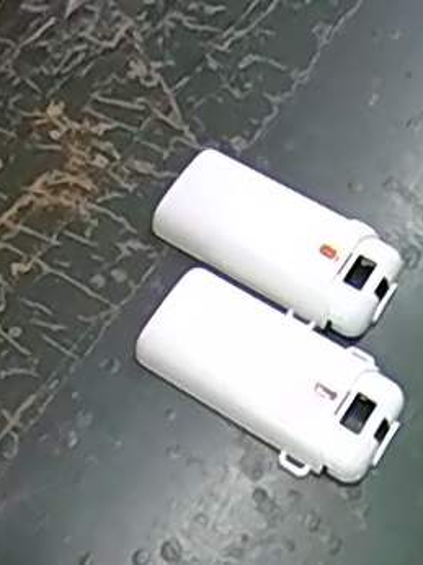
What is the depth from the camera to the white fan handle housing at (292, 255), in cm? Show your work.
Opposite edges: (172, 183), (388, 302)
Physical size across the line of sight ~ 9.6 cm
Size in pixels = sqrt((388 - 172)**2 + (302 - 183)**2) = 247 px
Focal length ~ 930 px
Depth = focal length * physical size / size in pixels = 930 * 9.6 / 247 = 36.1 cm
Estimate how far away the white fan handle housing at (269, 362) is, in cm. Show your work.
Opposite edges: (166, 295), (383, 454)
Physical size across the line of sight ~ 9.7 cm
Size in pixels = sqrt((383 - 166)**2 + (454 - 295)**2) = 269 px
Depth = focal length * physical size / size in pixels = 930 * 9.7 / 269 = 33.5 cm
